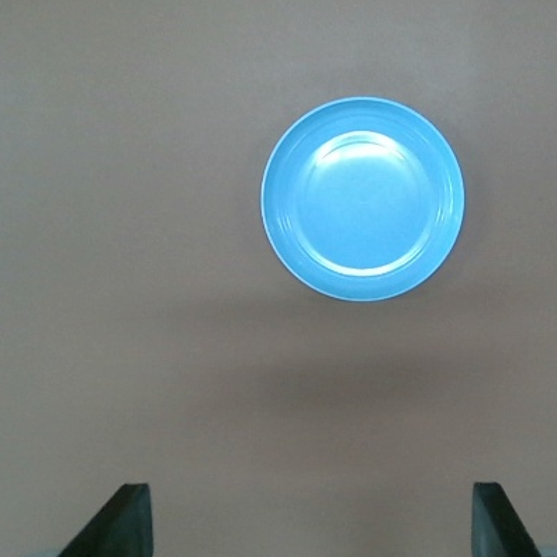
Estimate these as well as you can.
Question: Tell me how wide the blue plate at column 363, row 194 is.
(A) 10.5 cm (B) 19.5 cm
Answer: B

